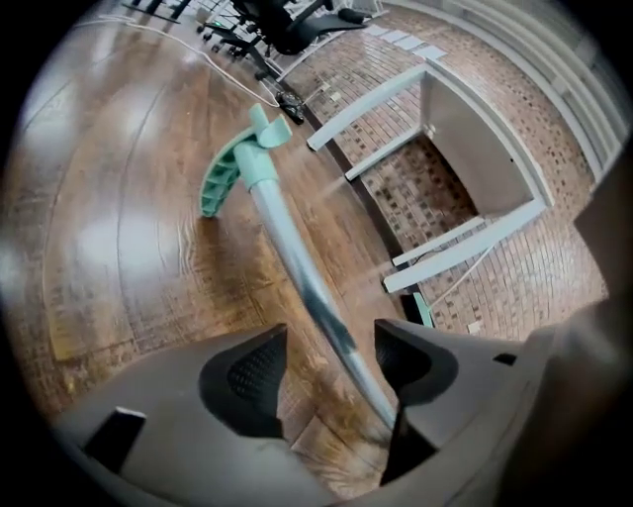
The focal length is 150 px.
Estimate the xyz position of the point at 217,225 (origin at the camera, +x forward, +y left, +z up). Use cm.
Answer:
(12.9, 10.4, 2.6)

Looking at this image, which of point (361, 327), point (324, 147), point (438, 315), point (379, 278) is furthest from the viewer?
point (324, 147)

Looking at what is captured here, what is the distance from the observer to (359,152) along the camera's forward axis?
39.50 inches

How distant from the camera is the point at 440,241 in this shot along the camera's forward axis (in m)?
0.777

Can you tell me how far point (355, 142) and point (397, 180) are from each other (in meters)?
0.457

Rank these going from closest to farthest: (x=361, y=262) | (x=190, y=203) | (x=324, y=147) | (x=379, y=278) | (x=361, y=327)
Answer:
1. (x=190, y=203)
2. (x=361, y=327)
3. (x=361, y=262)
4. (x=379, y=278)
5. (x=324, y=147)

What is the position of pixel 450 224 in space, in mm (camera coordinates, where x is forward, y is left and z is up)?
(790, -842, 175)

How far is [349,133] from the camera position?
1.011 metres

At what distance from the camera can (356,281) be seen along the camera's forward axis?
336 millimetres

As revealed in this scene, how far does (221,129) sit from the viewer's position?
0.186 metres

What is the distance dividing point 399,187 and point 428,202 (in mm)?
225

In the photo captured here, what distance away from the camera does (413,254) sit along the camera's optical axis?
86.7 centimetres

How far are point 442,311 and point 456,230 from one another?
0.572m

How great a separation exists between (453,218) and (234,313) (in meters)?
1.176

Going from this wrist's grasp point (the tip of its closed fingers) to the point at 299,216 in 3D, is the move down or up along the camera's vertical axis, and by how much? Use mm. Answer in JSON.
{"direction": "up", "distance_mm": 116}

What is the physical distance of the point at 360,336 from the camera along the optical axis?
0.797 ft

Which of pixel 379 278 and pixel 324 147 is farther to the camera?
pixel 324 147

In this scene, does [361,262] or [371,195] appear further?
[371,195]

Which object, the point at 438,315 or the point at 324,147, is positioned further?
the point at 324,147

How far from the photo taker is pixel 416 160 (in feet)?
2.718

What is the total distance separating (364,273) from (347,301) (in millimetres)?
158

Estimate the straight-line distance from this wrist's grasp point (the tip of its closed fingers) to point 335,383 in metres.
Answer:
0.115

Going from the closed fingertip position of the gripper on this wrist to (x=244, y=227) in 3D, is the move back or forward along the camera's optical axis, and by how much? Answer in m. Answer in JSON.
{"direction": "forward", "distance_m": 0.045}

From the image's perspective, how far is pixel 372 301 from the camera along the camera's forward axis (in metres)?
0.363

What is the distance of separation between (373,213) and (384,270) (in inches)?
21.35

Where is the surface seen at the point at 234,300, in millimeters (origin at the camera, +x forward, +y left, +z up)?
(114, 75, -43)

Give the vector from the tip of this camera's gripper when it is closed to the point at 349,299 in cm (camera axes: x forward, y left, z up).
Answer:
(16.2, -4.4, -3.9)
